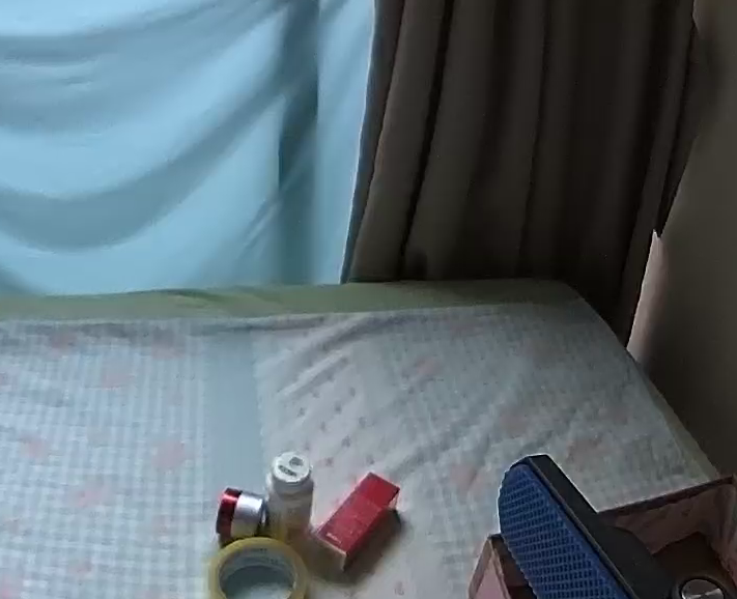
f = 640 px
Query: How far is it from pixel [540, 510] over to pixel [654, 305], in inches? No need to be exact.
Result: 46
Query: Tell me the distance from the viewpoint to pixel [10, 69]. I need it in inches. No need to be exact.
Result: 38
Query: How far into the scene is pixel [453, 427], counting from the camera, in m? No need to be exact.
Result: 0.82
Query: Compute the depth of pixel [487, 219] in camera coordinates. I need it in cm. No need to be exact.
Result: 113
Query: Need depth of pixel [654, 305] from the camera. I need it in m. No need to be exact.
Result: 1.16
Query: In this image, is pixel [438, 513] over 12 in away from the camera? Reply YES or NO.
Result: YES
